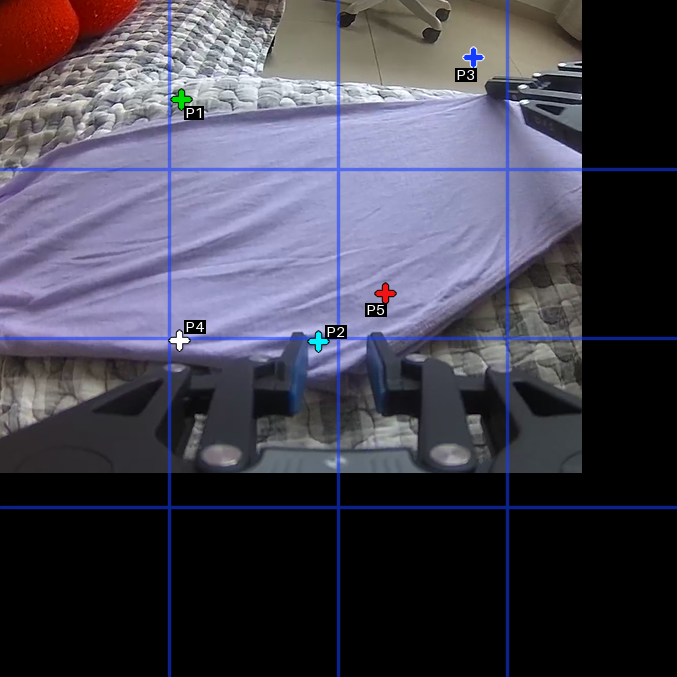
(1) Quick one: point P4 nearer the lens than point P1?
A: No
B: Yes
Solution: B
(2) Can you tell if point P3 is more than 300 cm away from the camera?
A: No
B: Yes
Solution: A
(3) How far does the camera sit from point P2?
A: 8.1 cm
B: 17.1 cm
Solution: B
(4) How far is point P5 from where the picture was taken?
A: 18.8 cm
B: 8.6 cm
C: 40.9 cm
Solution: A
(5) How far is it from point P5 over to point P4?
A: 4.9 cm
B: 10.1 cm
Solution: B
